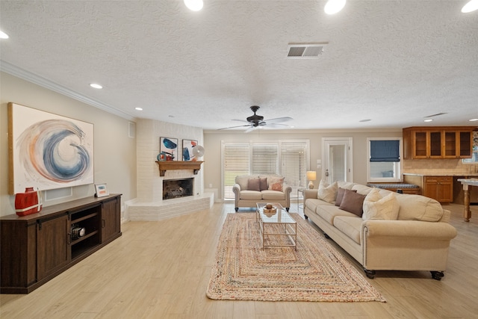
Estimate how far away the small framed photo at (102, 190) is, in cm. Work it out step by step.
Edge pixels: (95, 193), (109, 193)
Real span ≈ 25.7 cm
Span in pixels = 109 - 95 = 14 px
Focal length ≈ 180 px
Depth = focal length * real span / span in pixels = 180 * 25.7 / 14 = 330.4 cm
